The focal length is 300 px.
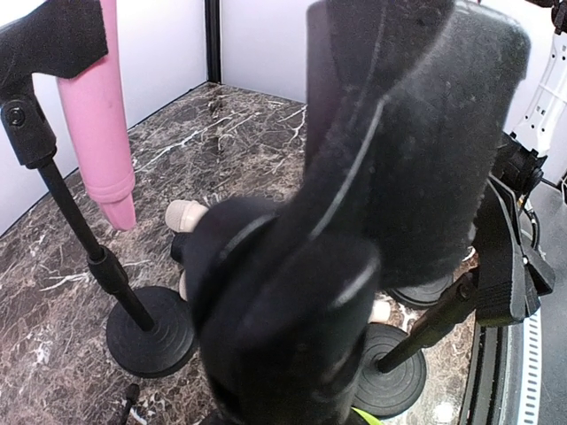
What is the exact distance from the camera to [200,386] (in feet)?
0.88

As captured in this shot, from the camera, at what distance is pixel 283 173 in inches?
19.89

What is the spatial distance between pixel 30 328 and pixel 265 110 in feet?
2.01

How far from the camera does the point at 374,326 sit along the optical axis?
30.6 cm

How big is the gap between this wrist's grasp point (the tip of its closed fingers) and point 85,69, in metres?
0.14

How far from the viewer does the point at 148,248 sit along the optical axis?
384mm

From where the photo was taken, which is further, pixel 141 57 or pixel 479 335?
pixel 141 57

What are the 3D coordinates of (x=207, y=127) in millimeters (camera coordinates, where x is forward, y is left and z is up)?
(599, 141, 178)

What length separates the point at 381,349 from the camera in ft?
0.94

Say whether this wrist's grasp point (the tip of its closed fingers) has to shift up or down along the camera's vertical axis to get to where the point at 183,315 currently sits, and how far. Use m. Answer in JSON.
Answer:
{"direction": "down", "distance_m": 0.056}

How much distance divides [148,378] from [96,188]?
8.74 inches

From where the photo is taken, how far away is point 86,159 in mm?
135

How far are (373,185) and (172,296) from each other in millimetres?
316

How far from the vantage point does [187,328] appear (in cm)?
29.5

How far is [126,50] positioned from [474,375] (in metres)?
0.81

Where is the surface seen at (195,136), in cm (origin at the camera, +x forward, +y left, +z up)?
(57.4, 16.0, 15.2)

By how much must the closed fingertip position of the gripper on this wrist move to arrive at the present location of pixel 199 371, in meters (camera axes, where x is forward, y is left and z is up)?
(0.187, 0.082, -0.109)

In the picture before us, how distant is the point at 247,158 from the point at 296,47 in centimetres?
36.5

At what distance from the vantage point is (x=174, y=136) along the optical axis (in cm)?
57.4

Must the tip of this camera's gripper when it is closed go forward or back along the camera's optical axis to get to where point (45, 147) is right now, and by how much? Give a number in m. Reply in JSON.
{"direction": "forward", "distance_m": 0.030}

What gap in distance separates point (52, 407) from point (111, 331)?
4.79 inches

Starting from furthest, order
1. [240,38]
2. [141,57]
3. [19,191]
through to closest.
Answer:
[240,38] → [141,57] → [19,191]

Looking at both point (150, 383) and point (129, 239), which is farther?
point (129, 239)

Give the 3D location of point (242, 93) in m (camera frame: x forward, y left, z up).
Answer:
(0.722, 0.085, 0.302)

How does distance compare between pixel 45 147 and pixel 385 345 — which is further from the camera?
pixel 385 345

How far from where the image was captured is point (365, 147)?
0.158 feet

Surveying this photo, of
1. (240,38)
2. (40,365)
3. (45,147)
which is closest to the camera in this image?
(45,147)
